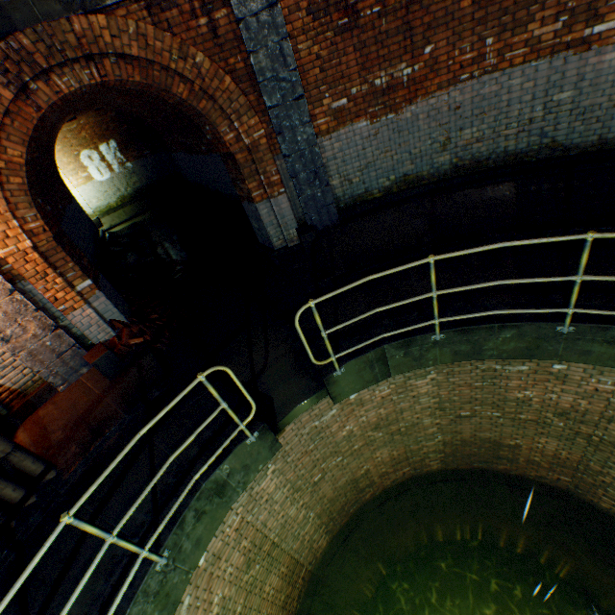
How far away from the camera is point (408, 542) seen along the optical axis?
10023mm

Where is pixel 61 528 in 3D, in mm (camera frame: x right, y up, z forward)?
(-1879, -1681, 2344)

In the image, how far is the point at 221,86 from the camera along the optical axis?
4926 mm

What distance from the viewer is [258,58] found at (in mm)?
4809

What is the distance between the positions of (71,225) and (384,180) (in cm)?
940

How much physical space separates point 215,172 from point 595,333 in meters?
10.1

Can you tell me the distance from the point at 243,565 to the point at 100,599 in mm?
2379

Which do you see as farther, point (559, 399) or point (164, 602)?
point (559, 399)

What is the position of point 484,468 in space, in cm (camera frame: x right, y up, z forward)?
(414, -375, 717)

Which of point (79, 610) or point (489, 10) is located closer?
point (79, 610)

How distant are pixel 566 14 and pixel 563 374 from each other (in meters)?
5.10

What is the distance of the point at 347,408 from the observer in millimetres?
5383

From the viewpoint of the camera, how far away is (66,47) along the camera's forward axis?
4.09 m

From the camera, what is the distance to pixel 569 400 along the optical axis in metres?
4.85

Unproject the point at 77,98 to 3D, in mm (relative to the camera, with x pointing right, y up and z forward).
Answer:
(-6561, 5958, 8766)

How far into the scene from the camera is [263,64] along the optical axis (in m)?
4.86

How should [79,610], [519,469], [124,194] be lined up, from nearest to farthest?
[79,610] < [519,469] < [124,194]

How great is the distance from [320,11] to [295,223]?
3323mm

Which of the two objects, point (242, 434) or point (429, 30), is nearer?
point (242, 434)

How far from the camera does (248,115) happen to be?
17.2 feet

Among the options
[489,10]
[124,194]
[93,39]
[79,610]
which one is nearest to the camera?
[79,610]

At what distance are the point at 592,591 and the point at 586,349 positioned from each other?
954 cm

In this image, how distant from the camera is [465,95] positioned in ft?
17.1
